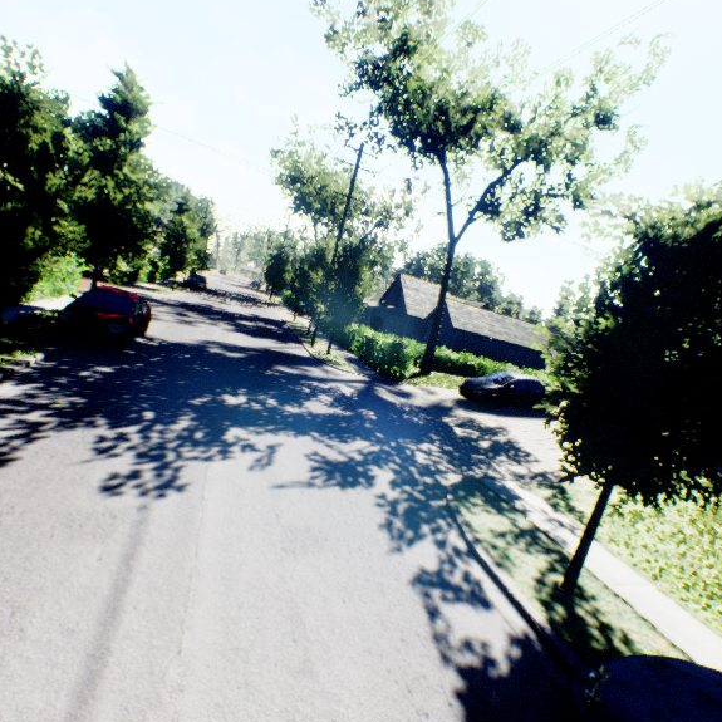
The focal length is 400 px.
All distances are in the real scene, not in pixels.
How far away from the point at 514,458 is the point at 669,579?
5.09m

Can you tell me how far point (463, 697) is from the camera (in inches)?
159

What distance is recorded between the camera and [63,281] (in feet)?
62.7

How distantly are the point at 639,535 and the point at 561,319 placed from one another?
6663 mm

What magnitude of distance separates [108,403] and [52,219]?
5.21 m

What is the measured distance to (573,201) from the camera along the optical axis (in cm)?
2246

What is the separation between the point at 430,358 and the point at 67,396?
67.5 ft

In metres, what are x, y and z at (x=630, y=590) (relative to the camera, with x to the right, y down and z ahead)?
(4.54, 3.87, 6.72)

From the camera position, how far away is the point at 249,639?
4.01m

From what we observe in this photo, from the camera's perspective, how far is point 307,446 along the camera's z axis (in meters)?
9.28

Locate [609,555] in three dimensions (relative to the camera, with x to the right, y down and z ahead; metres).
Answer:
(4.84, 3.80, 7.78)

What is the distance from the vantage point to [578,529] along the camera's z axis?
8592mm

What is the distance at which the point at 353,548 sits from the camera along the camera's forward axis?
5992mm

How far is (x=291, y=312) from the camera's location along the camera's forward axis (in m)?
49.0

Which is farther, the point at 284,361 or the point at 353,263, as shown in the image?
the point at 353,263

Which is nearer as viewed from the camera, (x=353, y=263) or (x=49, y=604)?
(x=49, y=604)

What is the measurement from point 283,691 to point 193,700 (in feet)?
2.50

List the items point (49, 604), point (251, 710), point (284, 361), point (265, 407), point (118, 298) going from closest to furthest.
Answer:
point (251, 710)
point (49, 604)
point (265, 407)
point (118, 298)
point (284, 361)

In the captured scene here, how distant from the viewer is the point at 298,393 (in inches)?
534

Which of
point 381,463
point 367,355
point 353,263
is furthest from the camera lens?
point 367,355

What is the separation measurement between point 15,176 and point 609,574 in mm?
15085

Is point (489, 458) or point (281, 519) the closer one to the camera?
point (281, 519)

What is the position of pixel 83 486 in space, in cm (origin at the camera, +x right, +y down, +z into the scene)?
(-397, 181, 570)
